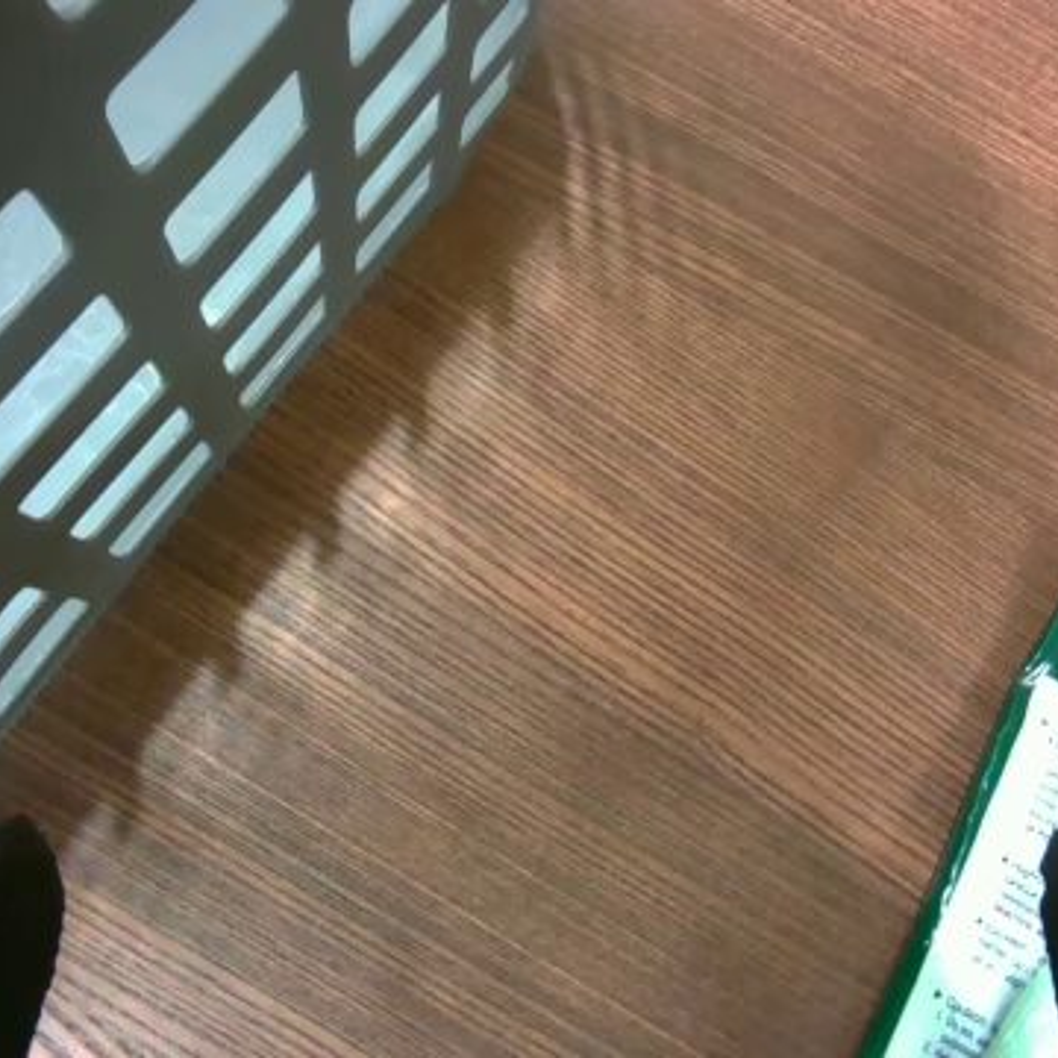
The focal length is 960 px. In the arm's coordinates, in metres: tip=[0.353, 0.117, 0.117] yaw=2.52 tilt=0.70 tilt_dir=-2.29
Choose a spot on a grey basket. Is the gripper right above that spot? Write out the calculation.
Grey basket: at (166, 251)
Spot straight below the gripper: (509, 811)
Gap right in the image ≈ -0.049 m
Gap up in the image ≈ 0.072 m
Image right, in the arm's axes = (cos(yaw), sin(yaw)) = (cos(2.52), sin(2.52)) = (-0.813, 0.582)
Image up, in the arm's axes = (-sin(yaw), cos(yaw)) = (-0.582, -0.813)
Move = gap right × image right + gap up × image up = -0.049 × (-0.813, 0.582) + 0.072 × (-0.582, -0.813) = (-0.002, -0.087) m
New position = tip + move = (0.353, 0.117) + (-0.002, -0.087) = (0.351, 0.030) m
Length of the move = √((-0.002)² + (-0.087)²) = 0.087 m
Lined up (within 0.02 m)? 0.087 ≥ 0.02, so no
